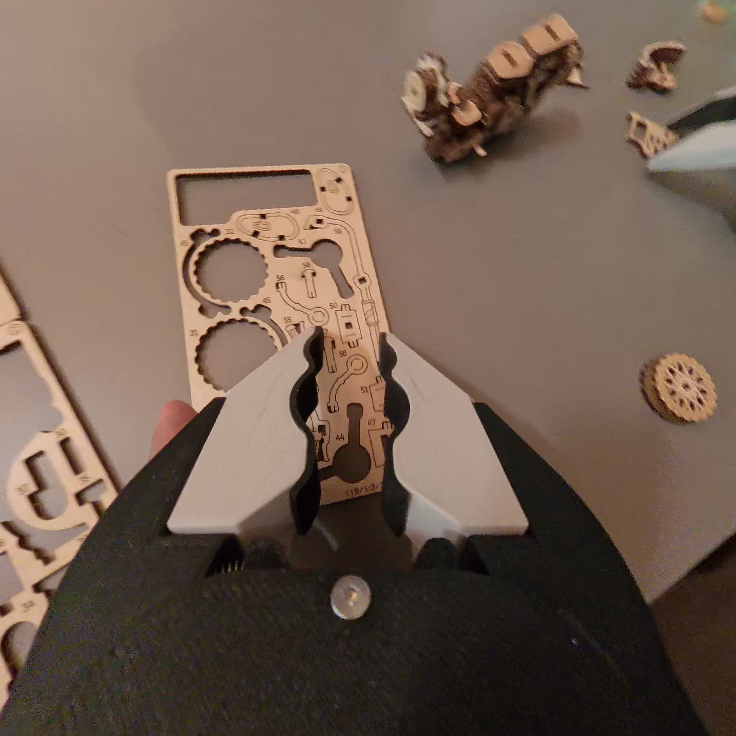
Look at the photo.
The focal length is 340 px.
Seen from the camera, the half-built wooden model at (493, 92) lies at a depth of 0.17 m.
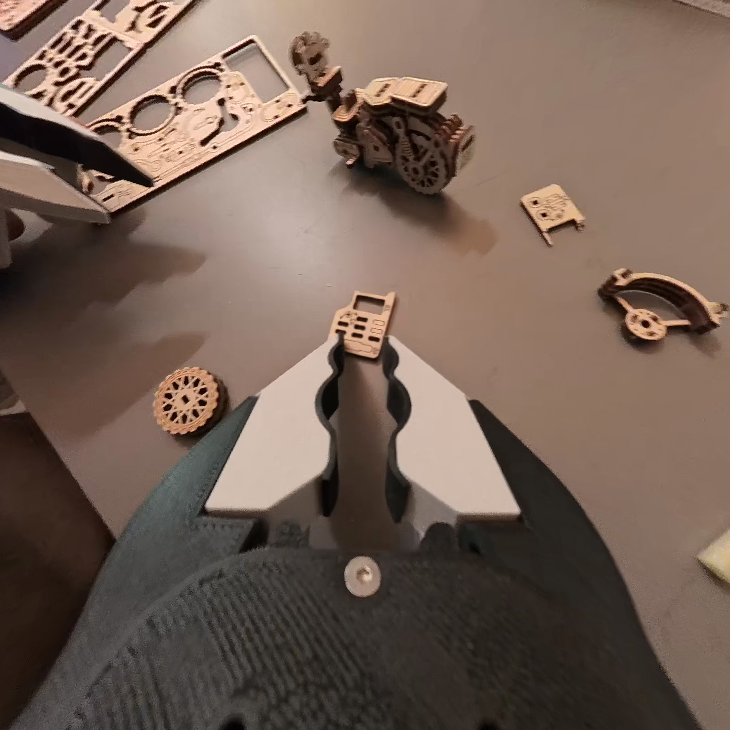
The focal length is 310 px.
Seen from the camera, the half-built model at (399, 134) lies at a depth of 0.15 m.
